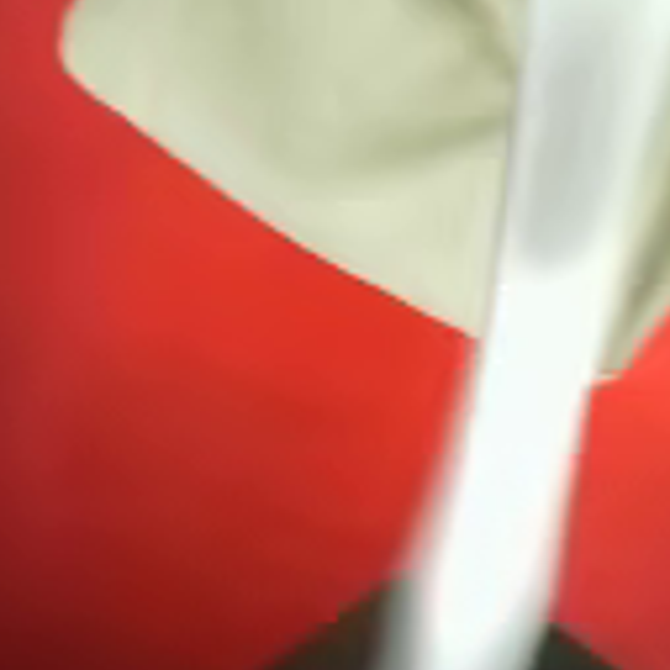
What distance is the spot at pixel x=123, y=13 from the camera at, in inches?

12.4 in.

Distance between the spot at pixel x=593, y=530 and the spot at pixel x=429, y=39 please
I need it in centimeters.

13.3 cm.

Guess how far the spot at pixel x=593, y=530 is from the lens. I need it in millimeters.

332 mm.

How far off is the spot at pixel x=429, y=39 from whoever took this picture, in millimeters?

303 mm.

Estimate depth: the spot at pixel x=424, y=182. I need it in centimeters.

30.9 cm.

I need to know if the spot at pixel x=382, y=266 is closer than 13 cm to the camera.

Nope.

